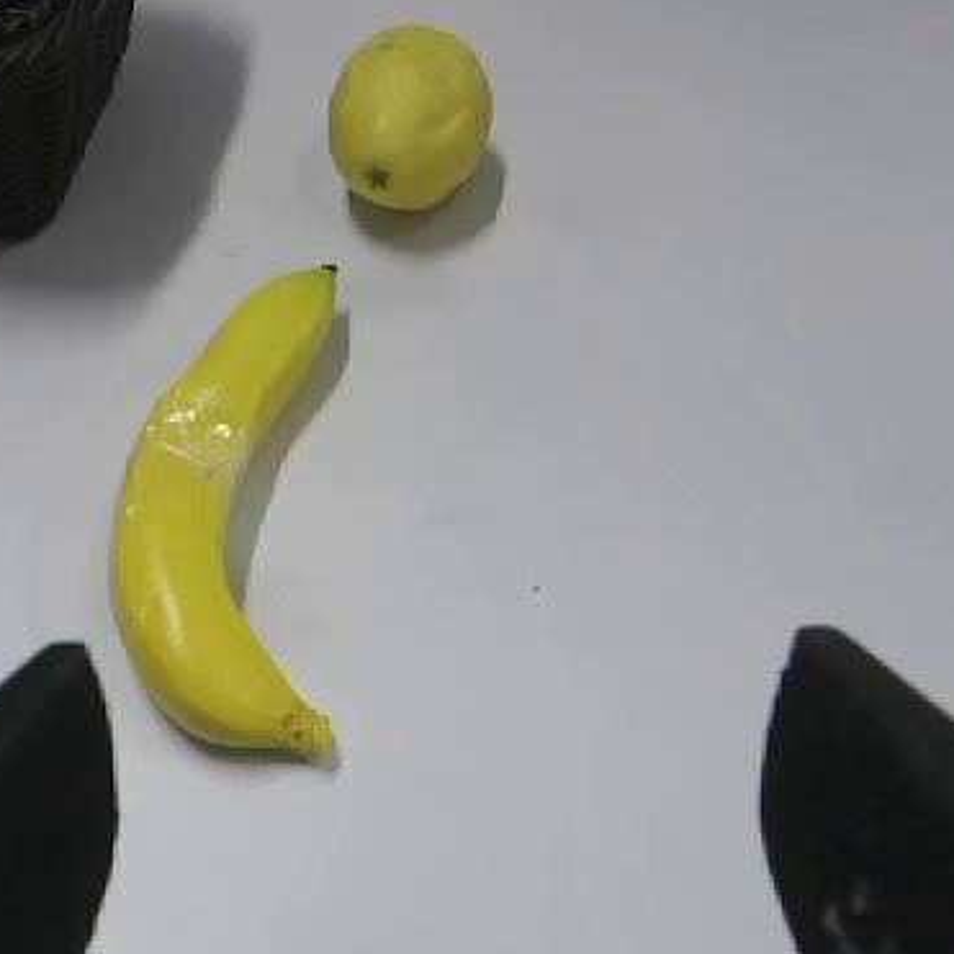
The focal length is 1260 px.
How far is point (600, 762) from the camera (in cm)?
35.3
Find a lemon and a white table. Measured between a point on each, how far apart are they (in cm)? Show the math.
Lemon: pixel (415, 114), depth ≈ 45.4 cm
White table: pixel (867, 374), depth ≈ 44.3 cm
Gap in the image plane ≈ 18.5 cm
Depth gap = 45.4 - 44.3 = 1.1 cm
Total distance = sqrt(gap in the image plane^2 + depth gap^2) = sqrt(18.5^2 + 1.1^2) = 18.5 cm
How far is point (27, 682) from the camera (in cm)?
10.8
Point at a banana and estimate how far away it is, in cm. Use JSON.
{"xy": [209, 525], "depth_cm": 37.5}
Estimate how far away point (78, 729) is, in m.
0.11
